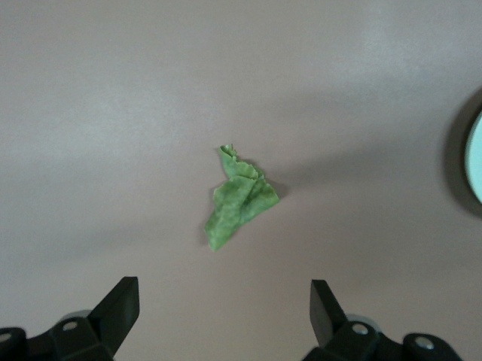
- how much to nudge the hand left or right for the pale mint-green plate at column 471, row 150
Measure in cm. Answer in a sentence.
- The lateral shift required before the jaws line up with the pale mint-green plate at column 471, row 150 is 28.7 cm to the right.
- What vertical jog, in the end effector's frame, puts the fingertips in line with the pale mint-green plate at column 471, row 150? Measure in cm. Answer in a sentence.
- The up/down offset of the pale mint-green plate at column 471, row 150 from the tool axis, in the gripper's own frame, is 8.6 cm up.
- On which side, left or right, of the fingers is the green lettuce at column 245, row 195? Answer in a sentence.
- To grasp the green lettuce at column 245, row 195, the jaws have to slide right.
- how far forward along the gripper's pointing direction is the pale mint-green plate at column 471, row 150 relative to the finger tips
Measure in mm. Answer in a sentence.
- Moving straight along its axis, the tool tip reaches the level of the pale mint-green plate at column 471, row 150 after 196 mm.
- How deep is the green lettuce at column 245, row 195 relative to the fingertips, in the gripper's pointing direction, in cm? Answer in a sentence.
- Along the tool axis, the green lettuce at column 245, row 195 sits beyond the tool tip by 20.0 cm.
